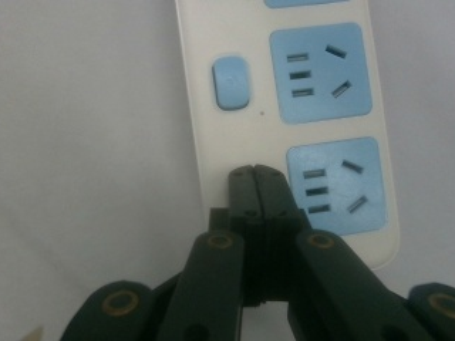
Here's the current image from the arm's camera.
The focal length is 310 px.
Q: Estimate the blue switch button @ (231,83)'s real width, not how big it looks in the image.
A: 0.01 metres
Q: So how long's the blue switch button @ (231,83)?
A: 0.02 metres
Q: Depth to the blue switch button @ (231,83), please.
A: 0.11 metres
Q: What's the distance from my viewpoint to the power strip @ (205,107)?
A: 0.11 metres
